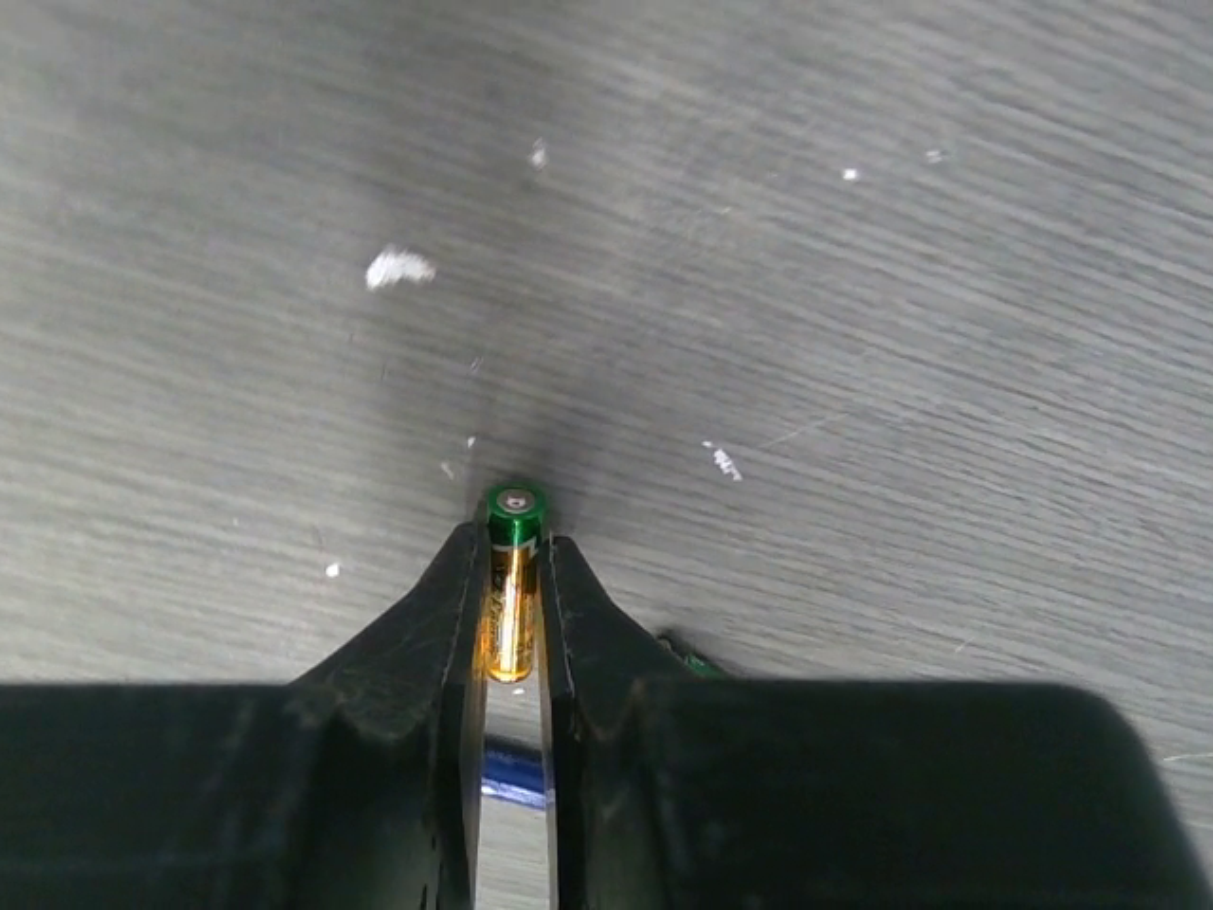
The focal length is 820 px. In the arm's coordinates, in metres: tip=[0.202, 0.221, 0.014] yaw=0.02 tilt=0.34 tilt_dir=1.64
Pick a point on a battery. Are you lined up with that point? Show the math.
Battery: at (512, 618)
Spot straight below the gripper: (515, 534)
Gap right in the picture ≈ 0.000 m
Gap up in the picture ≈ -0.012 m
Picture right, in the arm's axes = (cos(yaw), sin(yaw)) = (cos(0.02), sin(0.02)) = (1.000, 0.020)
Picture up, in the arm's axes = (-sin(yaw), cos(yaw)) = (-0.020, 1.000)
Move = gap right × picture right + gap up × picture up = 0.000 × (1.000, 0.020) + (-0.012) × (-0.020, 1.000) = (0.000, -0.012) m
New position = tip + move = (0.202, 0.221) + (0.000, -0.012) = (0.202, 0.209) m
Distance to move = √(0.000² + (-0.012)²) = 0.012 m
Lined up (within 0.02 m)? 0.012 < 0.02, so yes
